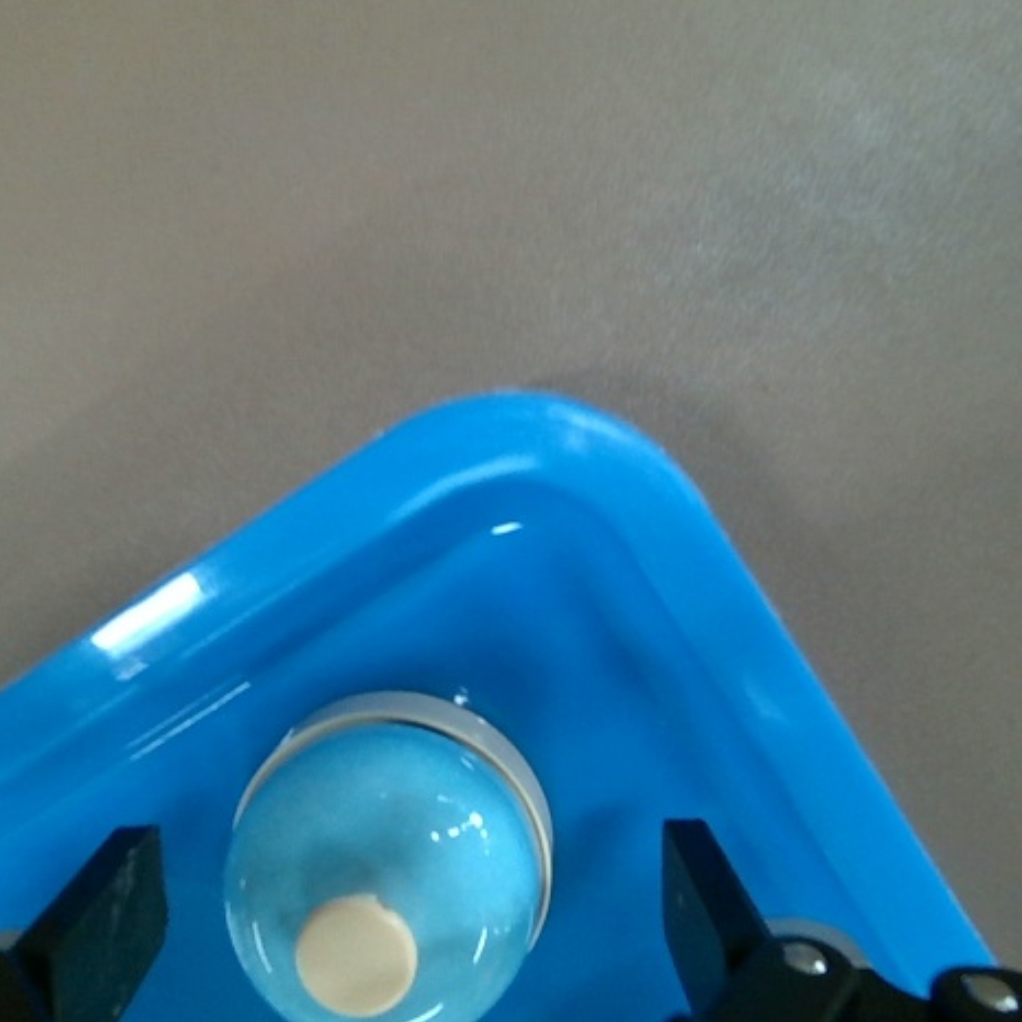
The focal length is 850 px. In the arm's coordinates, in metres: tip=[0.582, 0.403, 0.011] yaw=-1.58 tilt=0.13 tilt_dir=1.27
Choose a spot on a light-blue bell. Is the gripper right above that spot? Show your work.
Light-blue bell: pixel (391, 878)
Going straight down, the gripper lands at: (411, 838)
Error right in the picture ≈ 0.000 m
Error up in the picture ≈ 0.004 m
Picture right, in the arm's axes = (cos(yaw), sin(yaw)) = (cos(-1.58), sin(-1.58)) = (-0.009, -1.000)
Picture up, in the arm's axes = (-sin(yaw), cos(yaw)) = (1.000, -0.009)
Move = error right · picture right + error up · picture up = 0.000 · (-0.009, -1.000) + 0.004 · (1.000, -0.009) = (0.004, 0.000) m
Goal = tip + move = (0.582, 0.403) + (0.004, 0.000) = (0.586, 0.403) m
Distance to move = √(0.004² + 0.000²) = 0.004 m
Lined up (within 0.02 m)? 0.004 < 0.02, so yes
